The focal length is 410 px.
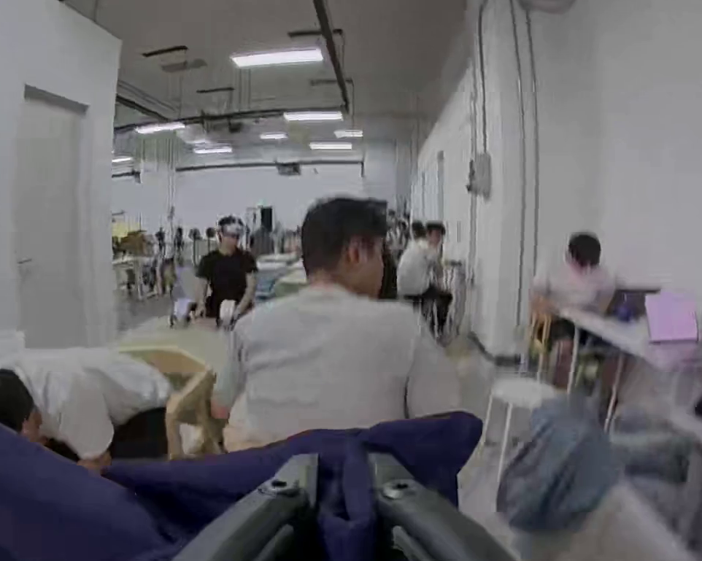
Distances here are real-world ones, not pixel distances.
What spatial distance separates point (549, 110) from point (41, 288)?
14.944 feet

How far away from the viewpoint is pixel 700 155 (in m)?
1.454

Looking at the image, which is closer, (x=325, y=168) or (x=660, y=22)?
(x=660, y=22)

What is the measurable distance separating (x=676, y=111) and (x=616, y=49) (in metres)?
0.748

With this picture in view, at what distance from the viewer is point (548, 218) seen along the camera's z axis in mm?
3227

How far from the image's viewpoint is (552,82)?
2.985 metres

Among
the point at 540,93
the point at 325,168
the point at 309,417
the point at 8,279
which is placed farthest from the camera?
the point at 325,168

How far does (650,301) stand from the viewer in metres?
1.586

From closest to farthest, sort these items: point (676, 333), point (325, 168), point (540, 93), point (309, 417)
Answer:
point (309, 417)
point (676, 333)
point (540, 93)
point (325, 168)

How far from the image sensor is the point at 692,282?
5.175 ft

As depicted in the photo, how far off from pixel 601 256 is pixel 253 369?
2.474m

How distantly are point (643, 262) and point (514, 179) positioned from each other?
150.0cm

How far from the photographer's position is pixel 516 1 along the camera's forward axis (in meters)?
3.077

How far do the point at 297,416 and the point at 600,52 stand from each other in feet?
9.597

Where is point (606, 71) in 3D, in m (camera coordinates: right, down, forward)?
(1.692, -1.378, 2.182)

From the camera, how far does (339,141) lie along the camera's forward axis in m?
5.611

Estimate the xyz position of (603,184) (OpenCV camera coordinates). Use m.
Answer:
(1.680, -0.635, 2.400)

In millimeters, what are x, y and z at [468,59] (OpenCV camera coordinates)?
(1103, -2070, 3449)

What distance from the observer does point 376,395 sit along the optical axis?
0.863 meters

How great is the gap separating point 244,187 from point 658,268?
493.7cm

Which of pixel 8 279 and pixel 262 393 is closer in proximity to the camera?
pixel 262 393

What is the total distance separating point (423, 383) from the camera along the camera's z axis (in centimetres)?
89.4

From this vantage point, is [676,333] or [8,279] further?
[8,279]
